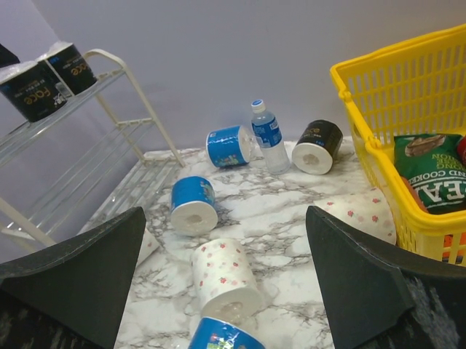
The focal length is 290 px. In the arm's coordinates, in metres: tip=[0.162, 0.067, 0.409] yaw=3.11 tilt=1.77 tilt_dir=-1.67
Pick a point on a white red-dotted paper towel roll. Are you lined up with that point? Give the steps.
White red-dotted paper towel roll: at (230, 297)
Going straight down, the gripper lands: below the picture
Offset right in the picture ≈ -0.111 m
Offset up in the picture ≈ 0.140 m
Picture right, in the arm's axes = (cos(yaw), sin(yaw)) = (cos(3.11), sin(3.11)) = (-1.000, 0.032)
Picture up, in the arm's axes = (-sin(yaw), cos(yaw)) = (-0.032, -1.000)
Move = offset right × picture right + offset up × picture up = -0.111 × (-1.000, 0.032) + 0.140 × (-0.032, -1.000) = (0.107, -0.144) m
Target = tip + move = (0.162, 0.067) + (0.107, -0.144) = (0.269, -0.077) m
Distance to move = √(0.107² + (-0.144)²) = 0.179 m
Lined up (within 0.02 m)? 0.179 ≥ 0.02, so no
